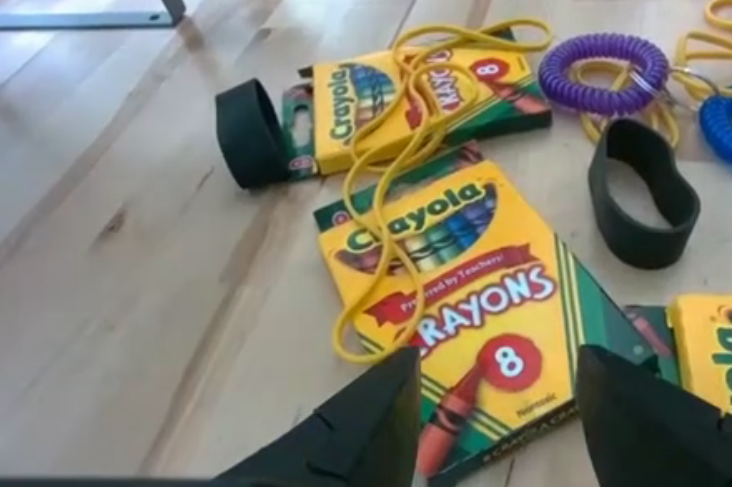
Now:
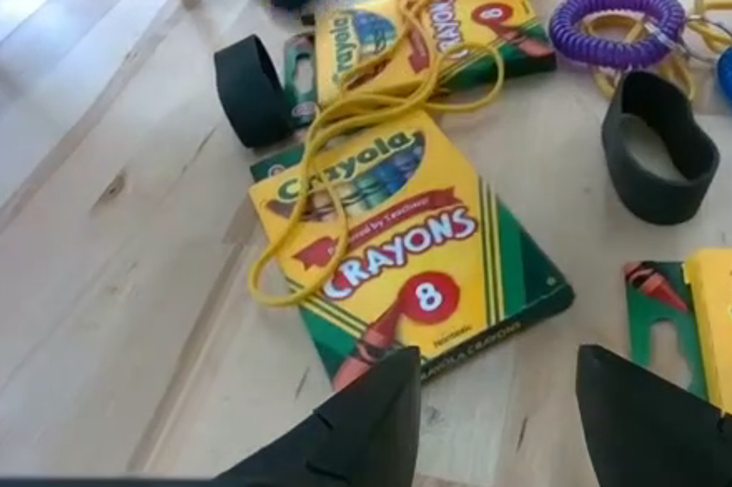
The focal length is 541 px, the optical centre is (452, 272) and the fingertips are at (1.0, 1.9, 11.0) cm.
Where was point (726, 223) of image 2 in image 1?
[708, 269]
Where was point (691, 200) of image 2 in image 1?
[674, 246]
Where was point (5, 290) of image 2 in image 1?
[3, 325]
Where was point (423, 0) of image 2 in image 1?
[421, 55]
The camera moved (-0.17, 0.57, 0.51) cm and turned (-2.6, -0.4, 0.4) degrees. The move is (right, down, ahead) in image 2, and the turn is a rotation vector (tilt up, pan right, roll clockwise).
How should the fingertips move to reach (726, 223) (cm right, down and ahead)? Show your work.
Match in image 1: (708, 269)
Lens distortion: small
Without the rotation = (708, 269) rotated by (2.6, 0.4, -0.4) degrees = (713, 243)
Shift in y = 243 - 223 = 20 px
Pixels from centre = 243 - 272 = -29 px
Depth = (focal length * move down - pixels from centre * move ahead) / shift = (541 * 0.57 - (-29) * 0.51) / 20 = (308.37 - (-14.79)) / 20 = 323.16 / 20 = 16.2 cm
Right of the camera = (x - centre x) * depth / focal length = (726 - 452) * 16.2 / 541 = 8.2 cm
Down from the camera = (y - centre y) * depth / focal length = (223 - 272) * 16.2 / 541 = -1.5 cm
From the fingertips = (right, down, depth) - fingertips = (8.2, -1.5, 16.2) - (1.0, 1.9, 11.0) = (7.2, -3.4, 5.2) cm
Between the fingers? no
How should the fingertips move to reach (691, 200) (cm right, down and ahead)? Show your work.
Match in image 1: (674, 246)
Lens distortion: small
Without the rotation = (674, 246) rotated by (2.6, 0.4, -0.4) degrees = (679, 220)
Shift in y = 220 - 200 = 20 px
Pixels from centre = 220 - 272 = -52 px
Depth = (focal length * move down - pixels from centre * move ahead) / shift = (541 * 0.57 - (-52) * 0.51) / 20 = (308.37 - (-26.52)) / 20 = 334.89 / 20 = 16.7 cm
Right of the camera = (x - centre x) * depth / focal length = (691 - 452) * 16.7 / 541 = 7.4 cm
Down from the camera = (y - centre y) * depth / focal length = (200 - 272) * 16.7 / 541 = -2.2 cm
From the fingertips = (right, down, depth) - fingertips = (7.4, -2.2, 16.7) - (1.0, 1.9, 11.0) = (6.4, -4.1, 5.7) cm
Between the fingers? no
